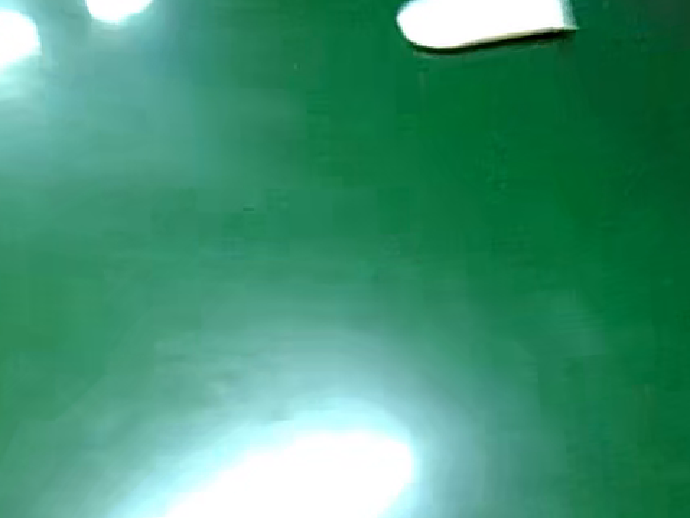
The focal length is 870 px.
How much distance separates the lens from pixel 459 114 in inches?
29.67

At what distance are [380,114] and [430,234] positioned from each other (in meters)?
0.12

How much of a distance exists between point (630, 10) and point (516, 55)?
3.80 inches

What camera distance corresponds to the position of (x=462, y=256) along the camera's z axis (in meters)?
0.79

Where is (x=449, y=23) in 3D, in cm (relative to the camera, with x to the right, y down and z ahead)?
(7.1, -15.0, 58.7)

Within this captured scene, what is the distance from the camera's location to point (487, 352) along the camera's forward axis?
2.610 feet

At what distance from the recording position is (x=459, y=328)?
0.81m

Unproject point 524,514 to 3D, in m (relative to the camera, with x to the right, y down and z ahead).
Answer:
(0.168, 0.238, 0.769)

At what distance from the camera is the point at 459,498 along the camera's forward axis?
80.4 cm

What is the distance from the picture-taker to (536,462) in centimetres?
76.6

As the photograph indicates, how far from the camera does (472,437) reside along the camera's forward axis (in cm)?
80.4

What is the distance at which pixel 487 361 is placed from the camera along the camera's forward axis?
0.79 meters

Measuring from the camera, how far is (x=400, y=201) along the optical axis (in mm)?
806

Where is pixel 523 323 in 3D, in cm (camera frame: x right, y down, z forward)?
(16.2, 6.0, 76.6)
